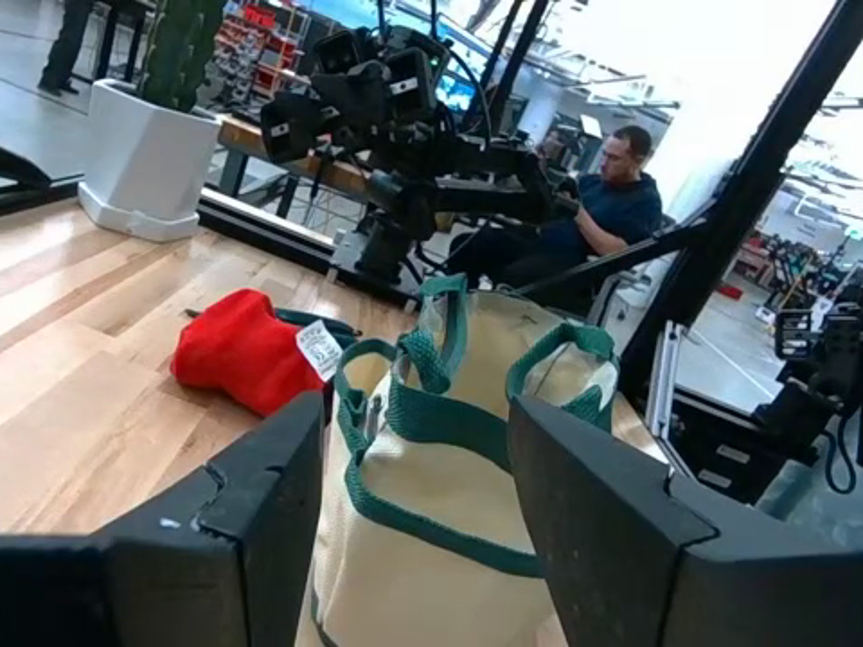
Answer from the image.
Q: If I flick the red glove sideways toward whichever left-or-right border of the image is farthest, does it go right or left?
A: right
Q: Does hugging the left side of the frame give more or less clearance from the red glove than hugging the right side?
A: less
